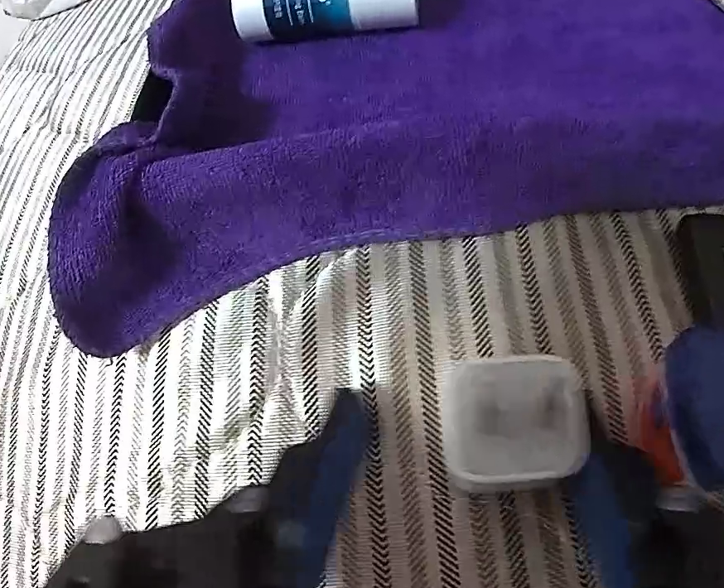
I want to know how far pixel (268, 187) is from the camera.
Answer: 13.0cm
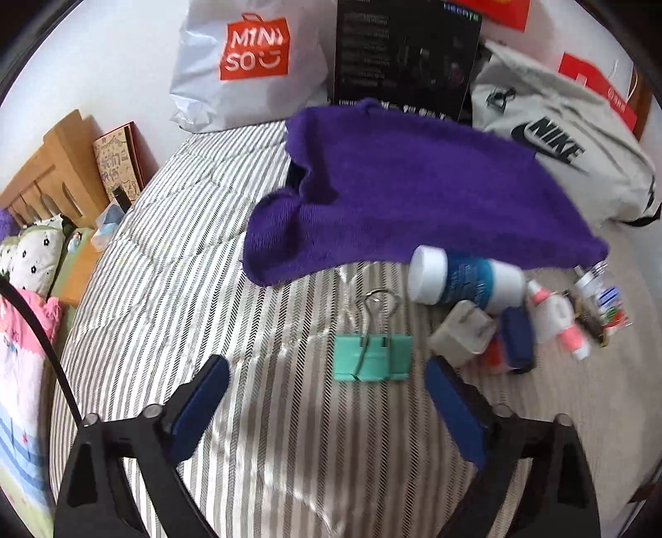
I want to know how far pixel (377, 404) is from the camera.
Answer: 12.6cm
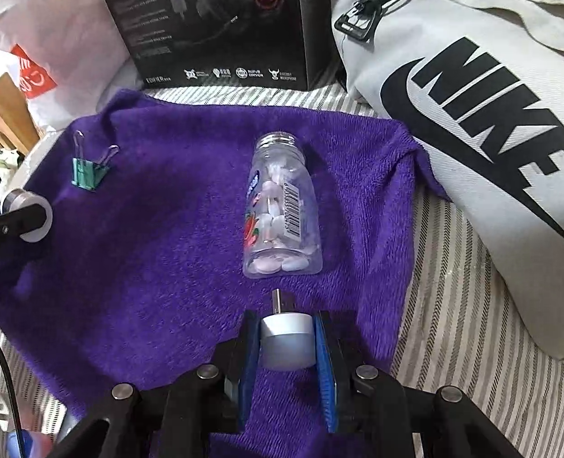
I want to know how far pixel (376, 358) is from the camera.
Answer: 9.2cm
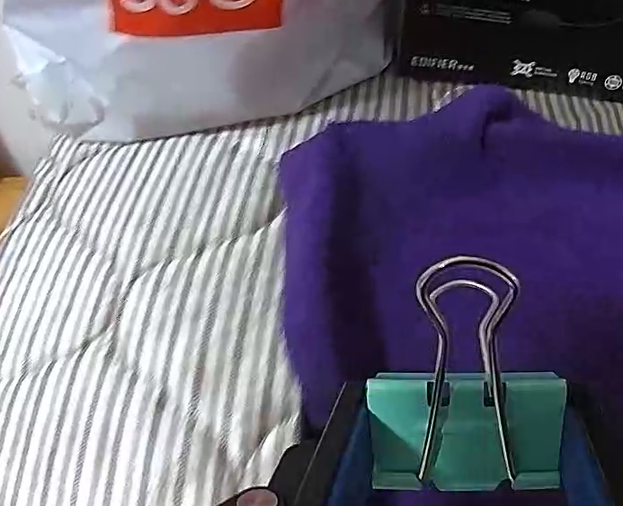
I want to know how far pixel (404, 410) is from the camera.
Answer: 10.8cm
